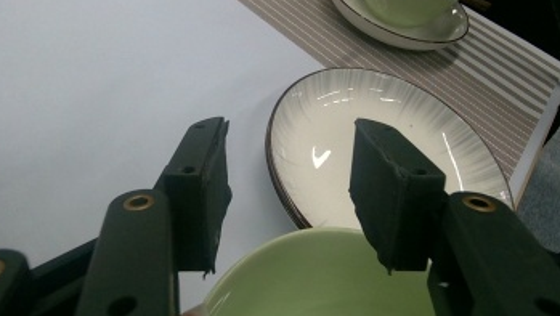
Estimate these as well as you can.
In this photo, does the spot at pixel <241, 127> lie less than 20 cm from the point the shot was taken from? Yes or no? no
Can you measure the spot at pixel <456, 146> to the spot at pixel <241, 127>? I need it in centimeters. 18 cm
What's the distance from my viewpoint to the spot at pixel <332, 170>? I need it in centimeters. 26 cm
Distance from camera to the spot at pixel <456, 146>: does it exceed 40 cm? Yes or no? no
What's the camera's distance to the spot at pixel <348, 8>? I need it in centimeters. 37 cm
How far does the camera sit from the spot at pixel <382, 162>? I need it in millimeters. 86 mm
